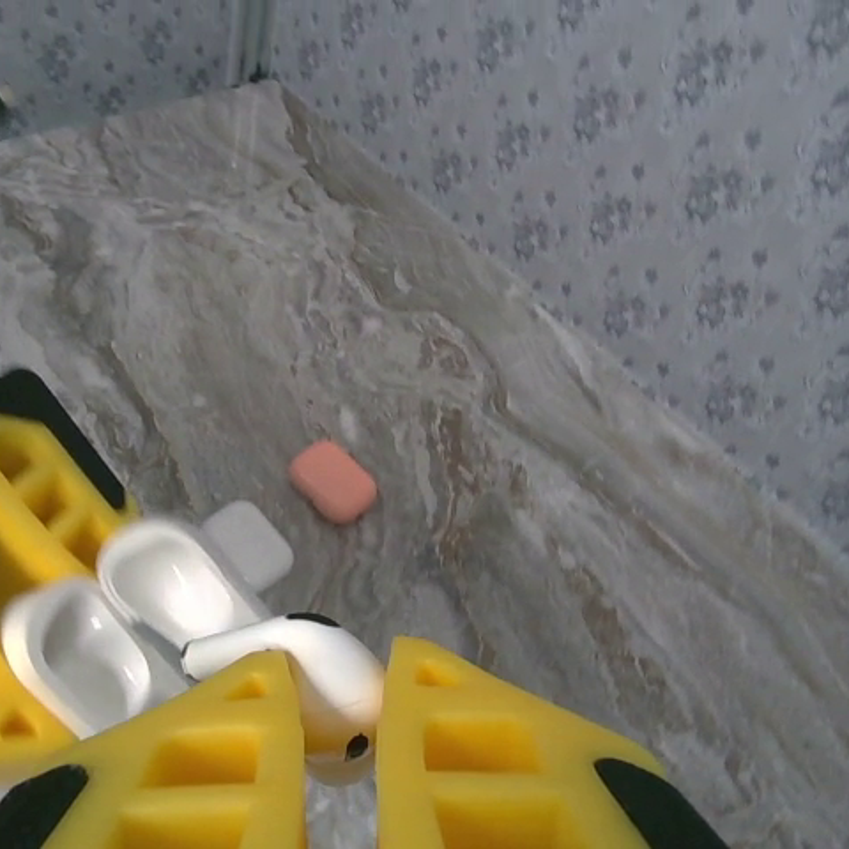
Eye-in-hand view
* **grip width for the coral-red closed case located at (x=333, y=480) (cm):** 6.1
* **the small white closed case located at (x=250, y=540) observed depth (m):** 0.435
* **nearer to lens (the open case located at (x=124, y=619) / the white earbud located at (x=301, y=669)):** white earbud
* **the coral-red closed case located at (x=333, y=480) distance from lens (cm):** 47.6
